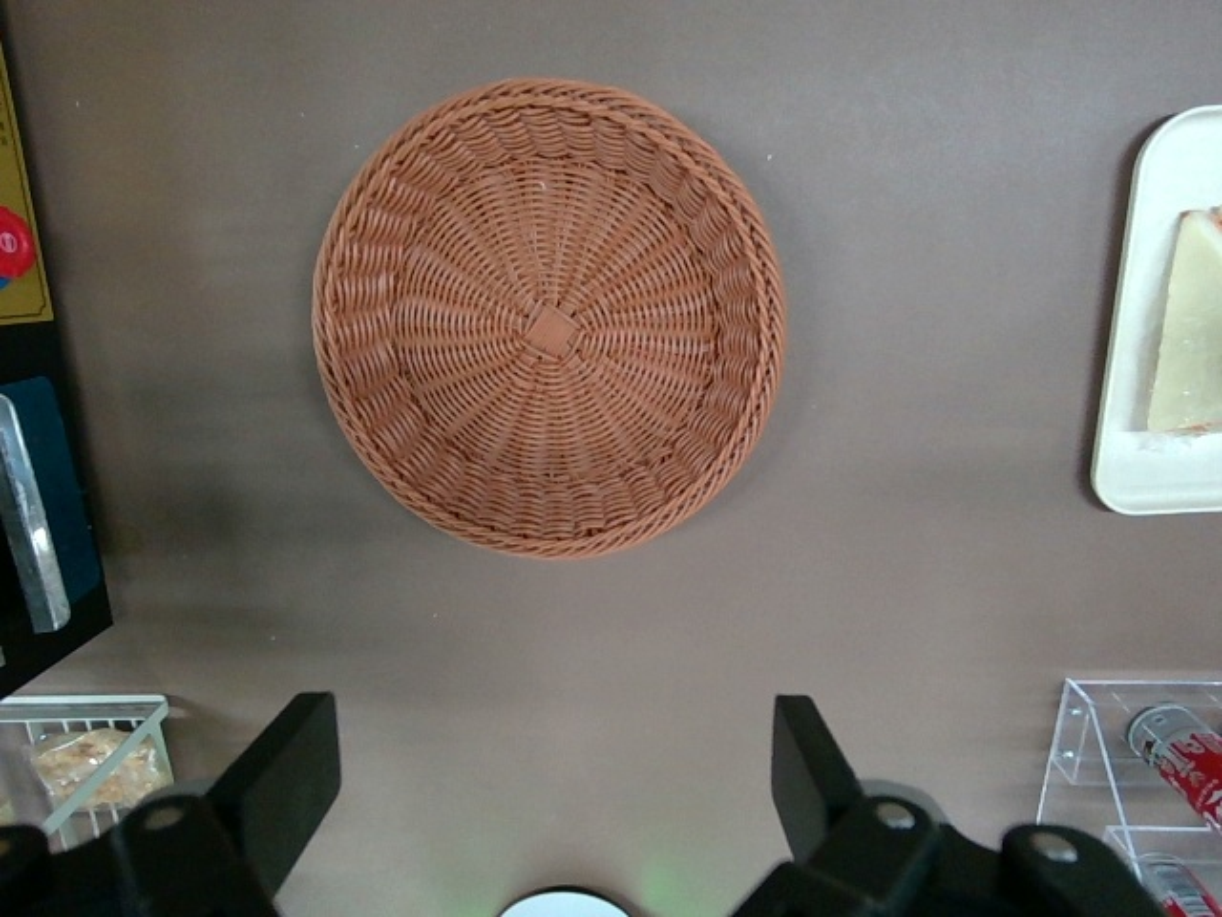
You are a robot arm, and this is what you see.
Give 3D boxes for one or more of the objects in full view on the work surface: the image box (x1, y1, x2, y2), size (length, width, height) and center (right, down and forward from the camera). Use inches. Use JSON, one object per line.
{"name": "round wicker basket", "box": [313, 80, 785, 558], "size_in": [11.1, 11.1, 2.3], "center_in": [-1.5, -3.2, 18.9]}

